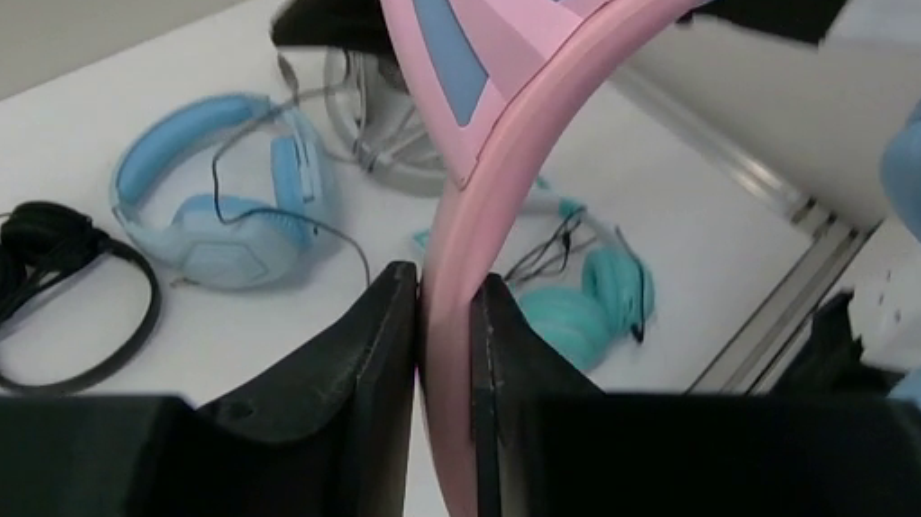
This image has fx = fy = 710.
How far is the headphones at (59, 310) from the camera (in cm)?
61.6
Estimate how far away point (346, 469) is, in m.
0.07
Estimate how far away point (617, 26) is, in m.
0.13
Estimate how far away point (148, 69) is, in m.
0.80
